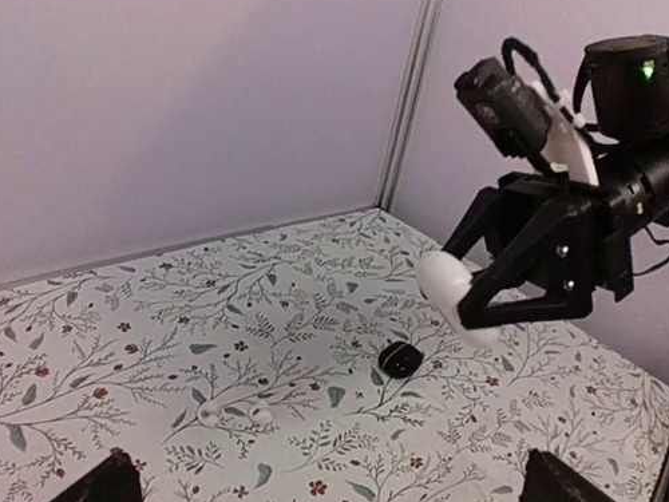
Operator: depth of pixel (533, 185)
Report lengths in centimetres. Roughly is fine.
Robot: 25cm
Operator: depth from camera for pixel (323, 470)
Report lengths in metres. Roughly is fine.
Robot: 0.39m
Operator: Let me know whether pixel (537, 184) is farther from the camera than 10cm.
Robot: Yes
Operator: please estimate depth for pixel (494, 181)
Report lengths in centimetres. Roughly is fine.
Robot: 83cm
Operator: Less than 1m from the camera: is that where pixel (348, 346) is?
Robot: Yes
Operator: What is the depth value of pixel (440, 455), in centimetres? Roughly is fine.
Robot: 42cm
